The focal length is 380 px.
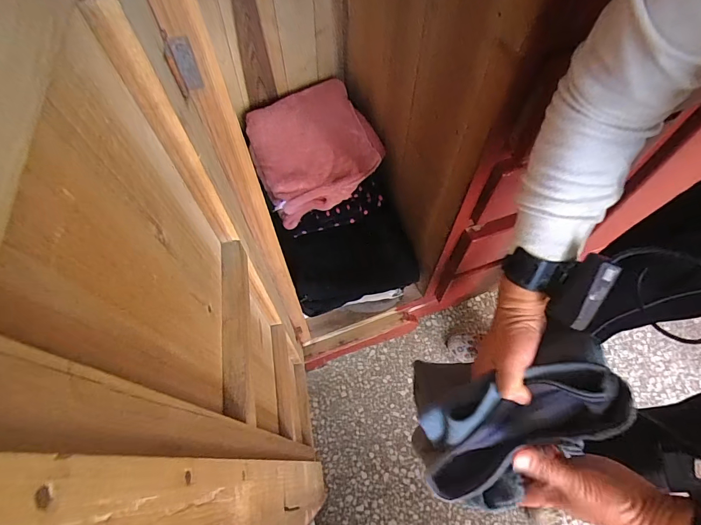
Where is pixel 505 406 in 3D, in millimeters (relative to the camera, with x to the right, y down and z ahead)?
(156, 145, 381)

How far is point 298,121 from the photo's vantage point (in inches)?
32.11

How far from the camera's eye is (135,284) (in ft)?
0.64

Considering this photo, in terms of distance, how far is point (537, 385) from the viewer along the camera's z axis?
0.38 m

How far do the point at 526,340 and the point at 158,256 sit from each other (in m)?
0.34

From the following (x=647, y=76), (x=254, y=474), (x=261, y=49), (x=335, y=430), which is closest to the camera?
(x=254, y=474)

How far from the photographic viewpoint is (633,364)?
1.04 metres

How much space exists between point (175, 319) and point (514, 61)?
40.1 cm

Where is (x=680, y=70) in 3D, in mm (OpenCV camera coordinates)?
(209, -122, 240)

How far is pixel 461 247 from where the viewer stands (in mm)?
690

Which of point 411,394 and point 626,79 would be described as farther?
point 411,394

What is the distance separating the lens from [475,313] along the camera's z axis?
1101 mm

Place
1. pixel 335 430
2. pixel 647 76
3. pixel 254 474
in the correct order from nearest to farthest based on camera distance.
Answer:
pixel 254 474, pixel 647 76, pixel 335 430

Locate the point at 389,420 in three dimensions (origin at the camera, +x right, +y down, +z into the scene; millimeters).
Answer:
(101, 409, 977)

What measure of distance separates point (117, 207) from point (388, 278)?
0.71 m

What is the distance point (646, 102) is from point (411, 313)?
2.334 ft

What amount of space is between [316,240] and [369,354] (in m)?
0.38

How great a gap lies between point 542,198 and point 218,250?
0.31m

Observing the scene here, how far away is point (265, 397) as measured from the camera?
477mm

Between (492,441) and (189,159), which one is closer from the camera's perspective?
(189,159)

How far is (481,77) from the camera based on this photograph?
0.45 m

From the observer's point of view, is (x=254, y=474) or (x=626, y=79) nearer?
(x=254, y=474)

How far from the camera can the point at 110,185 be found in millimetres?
187
